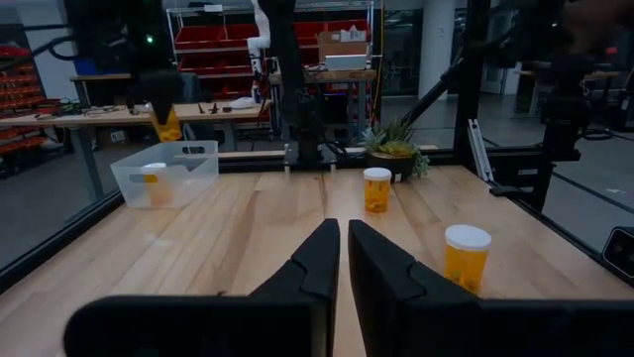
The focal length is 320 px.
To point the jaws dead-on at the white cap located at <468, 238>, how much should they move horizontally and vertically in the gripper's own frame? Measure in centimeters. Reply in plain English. The in-plane displacement from the gripper axis to the white cap located at <468, 238> amounts to 14.6 cm right and 11.7 cm down.
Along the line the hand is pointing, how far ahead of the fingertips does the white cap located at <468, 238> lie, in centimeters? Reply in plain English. The remaining forward travel before the fingers are even with the white cap located at <468, 238> is 20.0 cm.
